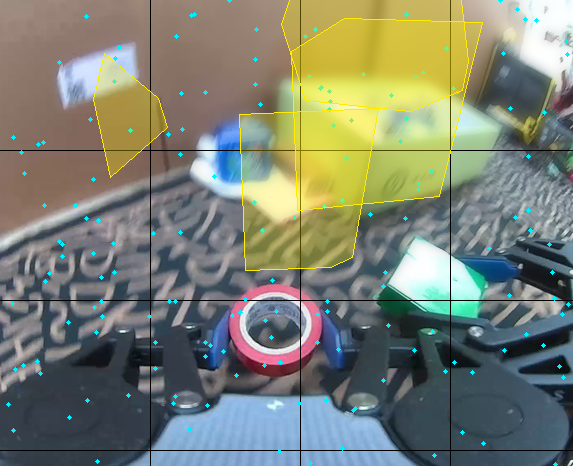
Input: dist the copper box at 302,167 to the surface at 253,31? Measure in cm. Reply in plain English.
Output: About 17.9 centimeters apart.
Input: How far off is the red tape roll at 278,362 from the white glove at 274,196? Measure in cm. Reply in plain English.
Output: About 20.6 centimeters.
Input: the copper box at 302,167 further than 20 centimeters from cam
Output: Yep
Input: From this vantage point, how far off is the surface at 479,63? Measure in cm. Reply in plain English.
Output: The camera is 61.8 centimeters from the surface at 479,63.
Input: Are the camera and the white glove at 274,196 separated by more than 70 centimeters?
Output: Nope
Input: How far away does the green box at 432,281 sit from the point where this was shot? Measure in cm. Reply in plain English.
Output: Maybe 17.0 centimeters.
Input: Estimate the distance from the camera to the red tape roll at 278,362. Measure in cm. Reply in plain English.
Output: Depth: 11.9 centimeters.
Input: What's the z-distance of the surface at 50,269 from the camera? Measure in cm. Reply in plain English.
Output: The surface at 50,269 sits about 20.8 centimeters away.
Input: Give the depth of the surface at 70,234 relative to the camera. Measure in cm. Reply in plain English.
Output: Its depth is about 24.6 centimeters.
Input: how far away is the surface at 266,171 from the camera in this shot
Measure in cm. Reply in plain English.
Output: About 31.6 centimeters.
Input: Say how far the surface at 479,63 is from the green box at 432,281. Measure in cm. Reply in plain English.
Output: approx 81.3 centimeters
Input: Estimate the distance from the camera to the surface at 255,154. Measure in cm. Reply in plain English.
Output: Somewhere near 30.1 centimeters.
